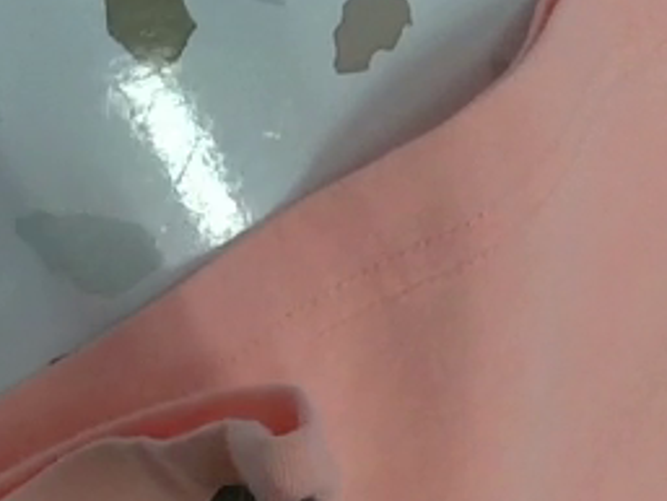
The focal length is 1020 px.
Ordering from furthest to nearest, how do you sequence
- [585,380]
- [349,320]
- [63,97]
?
[585,380] > [349,320] > [63,97]

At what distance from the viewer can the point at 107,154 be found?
0.171 metres

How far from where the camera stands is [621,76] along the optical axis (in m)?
0.201

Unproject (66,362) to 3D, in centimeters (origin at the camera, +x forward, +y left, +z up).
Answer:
(17.6, 4.7, -2.0)

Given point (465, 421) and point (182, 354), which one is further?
point (465, 421)

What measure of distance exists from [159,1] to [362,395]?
0.081 metres

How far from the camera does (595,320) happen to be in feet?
0.697

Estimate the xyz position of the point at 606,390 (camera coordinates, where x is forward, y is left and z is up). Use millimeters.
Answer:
(218, -59, -31)

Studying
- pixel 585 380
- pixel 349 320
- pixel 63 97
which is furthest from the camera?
pixel 585 380

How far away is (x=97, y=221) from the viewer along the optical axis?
174 millimetres

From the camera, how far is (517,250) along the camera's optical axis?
199 mm

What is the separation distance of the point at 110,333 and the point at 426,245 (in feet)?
0.200

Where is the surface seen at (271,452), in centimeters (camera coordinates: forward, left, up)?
(15.0, 0.9, -3.0)

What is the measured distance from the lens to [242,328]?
184 millimetres

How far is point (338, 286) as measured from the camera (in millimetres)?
189

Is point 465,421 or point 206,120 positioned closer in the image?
point 206,120

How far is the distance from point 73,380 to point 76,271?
0.76 inches

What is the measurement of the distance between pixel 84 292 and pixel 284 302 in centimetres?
3.6

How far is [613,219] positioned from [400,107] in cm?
5.3

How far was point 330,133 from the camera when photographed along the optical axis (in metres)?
0.184

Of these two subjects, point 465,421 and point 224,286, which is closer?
point 224,286

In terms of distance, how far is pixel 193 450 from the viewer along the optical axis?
15.5 cm
